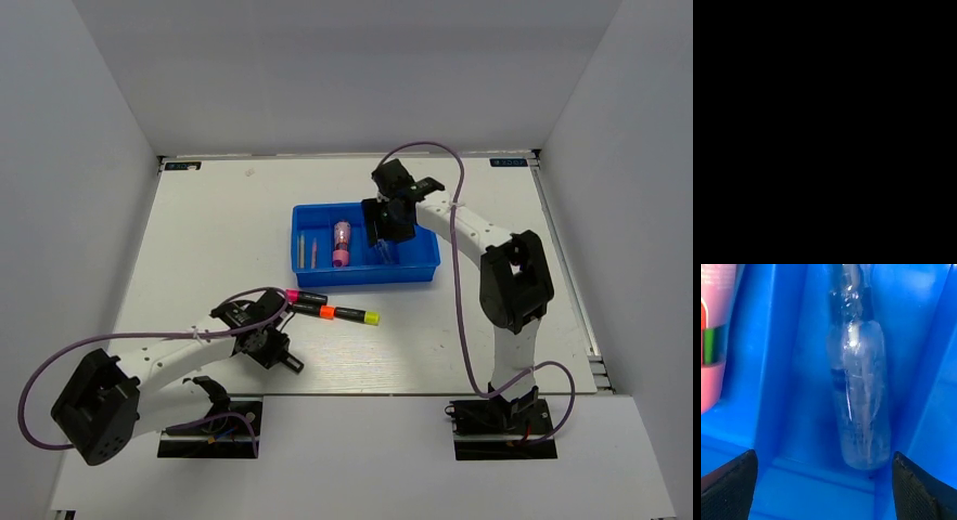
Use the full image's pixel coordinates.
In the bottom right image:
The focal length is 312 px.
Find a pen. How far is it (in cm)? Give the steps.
Position in the image: (858, 388)
Endpoints: (828, 353), (885, 348)
Apparent size = √((885 − 828)² + (353 − 348)²) = 57 px
True size ≈ 3.3 cm
Depth = focal length × true size ÷ apparent size = 312 × 3.3 ÷ 57 = 18.1 cm
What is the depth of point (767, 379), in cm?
17.1
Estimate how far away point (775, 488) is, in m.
0.207
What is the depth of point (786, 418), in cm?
22.6
